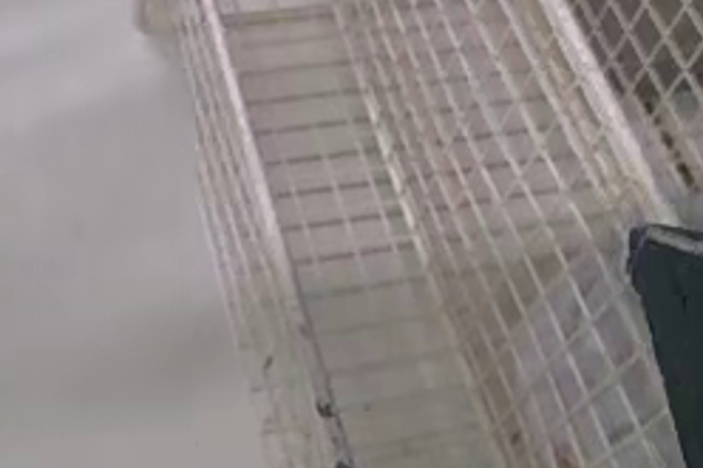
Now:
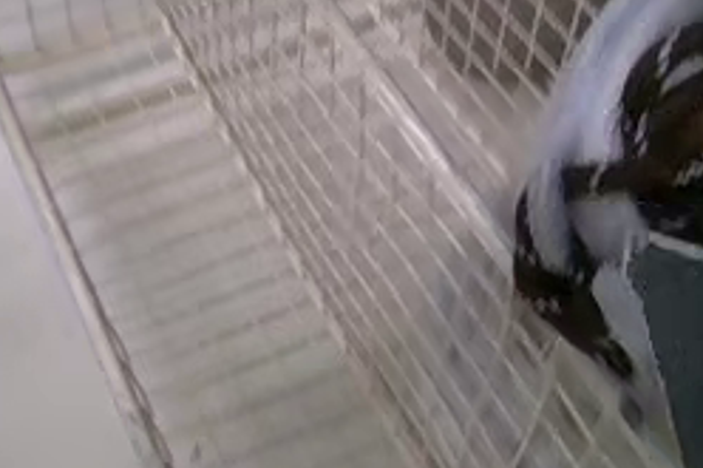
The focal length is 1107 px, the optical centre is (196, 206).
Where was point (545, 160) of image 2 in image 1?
out of view
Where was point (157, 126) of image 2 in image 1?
[292, 46]
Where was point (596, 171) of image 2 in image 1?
out of view
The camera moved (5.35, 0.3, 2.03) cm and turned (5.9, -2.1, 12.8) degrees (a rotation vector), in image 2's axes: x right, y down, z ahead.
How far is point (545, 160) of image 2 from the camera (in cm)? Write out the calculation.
Match in image 1: out of view, so can't triangulate
Depth ≈ 15.9 cm
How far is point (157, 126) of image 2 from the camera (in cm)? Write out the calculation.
Match in image 1: (292, 46)
Lens distortion: small
Without the rotation = (292, 46) rotated by (-5.9, 2.1, -12.8) degrees = (307, 138)
Parallax in x = 307 - 157 = 150 px
Pixels from centre = 307 - 196 = 111 px
Depth = (focal length × move right - pixels from centre × move ahead) / parallax = (1107 × 5.35 - 111 × 2.03) / 150 = (5922.45 - 225.33) / 150 = 5697.12 / 150 = 38.0 cm
